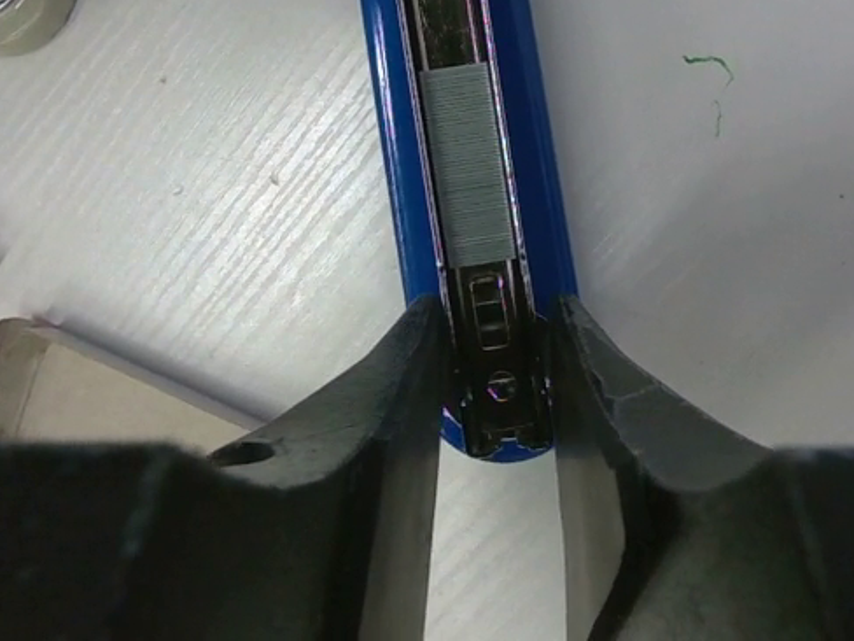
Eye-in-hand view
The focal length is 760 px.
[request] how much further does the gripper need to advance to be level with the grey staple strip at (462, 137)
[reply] 1.8 cm
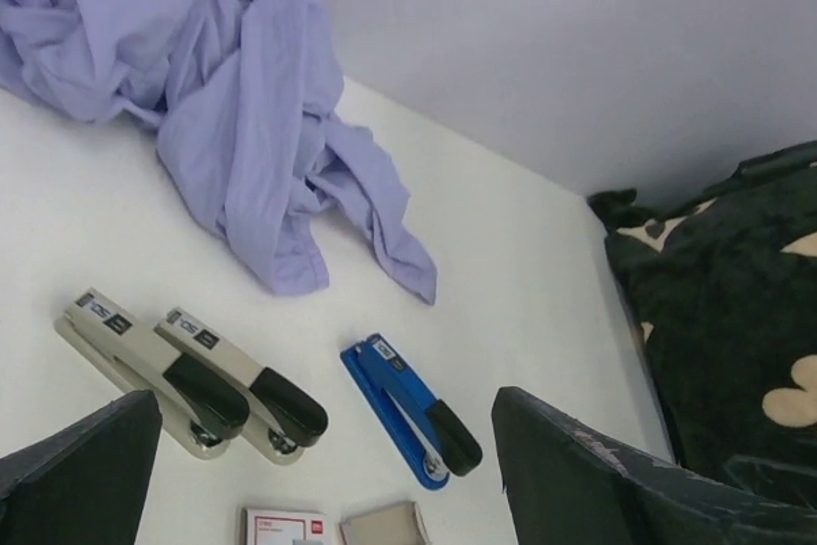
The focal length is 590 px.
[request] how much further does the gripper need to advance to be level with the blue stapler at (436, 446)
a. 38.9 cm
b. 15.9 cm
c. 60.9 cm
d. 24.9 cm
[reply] b.
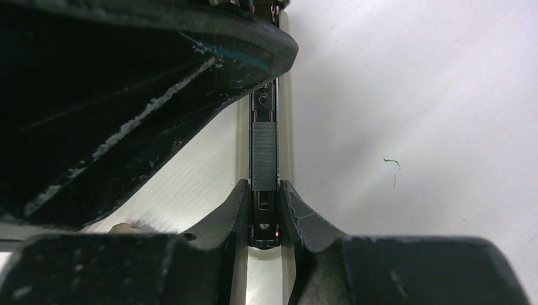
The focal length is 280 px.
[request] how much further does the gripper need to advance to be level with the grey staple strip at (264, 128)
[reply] 1.3 cm
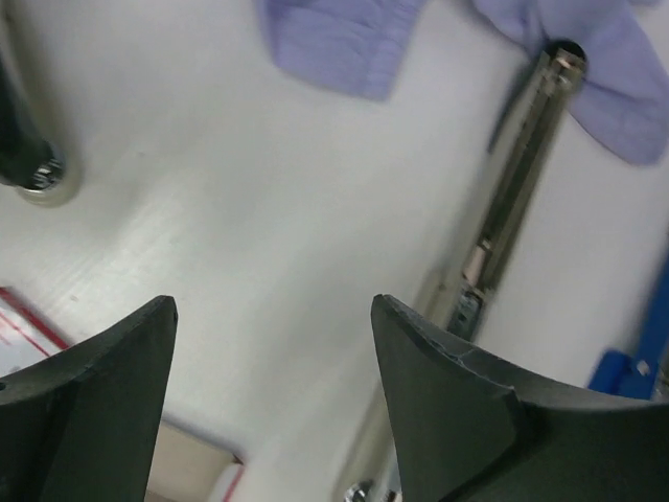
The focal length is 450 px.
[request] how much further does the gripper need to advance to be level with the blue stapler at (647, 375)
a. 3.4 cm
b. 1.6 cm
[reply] b.
